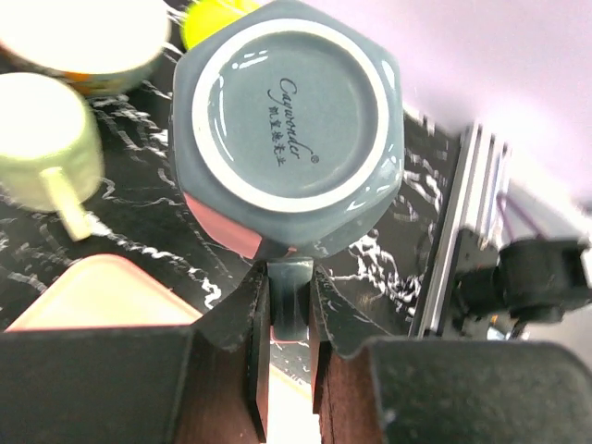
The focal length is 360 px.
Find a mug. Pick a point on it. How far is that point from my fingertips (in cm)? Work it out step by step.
Where the fingertips would meet: at (292, 272), depth: about 14.9 cm
Mug: at (50, 147), depth: about 26.3 cm
Ahead = object depth - fingertip depth = 26.3 - 14.9 = 11.4 cm
Right of the fingertips: about -18.0 cm
Down from the fingertips: about -7.7 cm
Total distance = sqrt(ahead^2 + right^2 + down^2) = sqrt(11.4^2 + (-18.0)^2 + (-7.7)^2) = 22.7 cm
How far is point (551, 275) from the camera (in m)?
0.349
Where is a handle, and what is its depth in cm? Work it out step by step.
Pixel: (60, 191)
Edges: (48, 168), (84, 237)
Size in the image = sqrt((84 - 48)^2 + (237 - 168)^2) = 78 px
True size: about 6.5 cm
Depth = focal length * true size / size in the image = 360 * 6.5 / 78 = 30.0 cm
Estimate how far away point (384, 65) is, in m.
0.089
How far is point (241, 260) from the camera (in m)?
0.383
